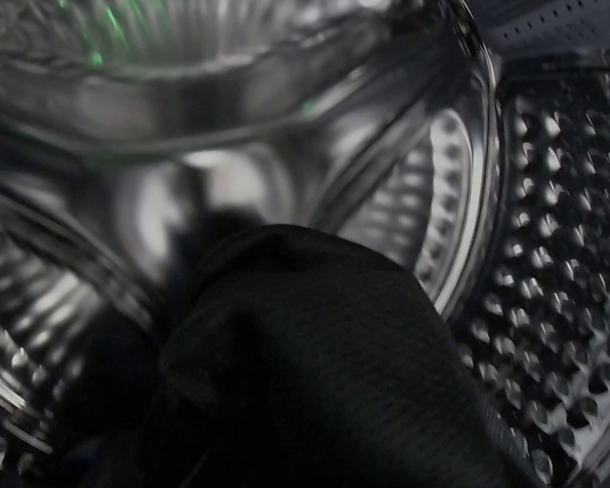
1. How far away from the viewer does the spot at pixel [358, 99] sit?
approximately 0.157 meters
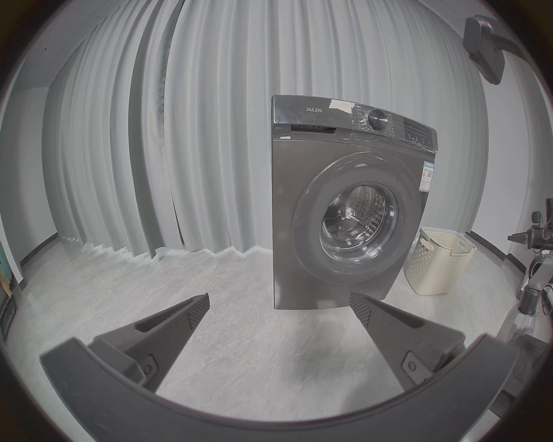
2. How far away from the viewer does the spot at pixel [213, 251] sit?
approximately 1.125 meters
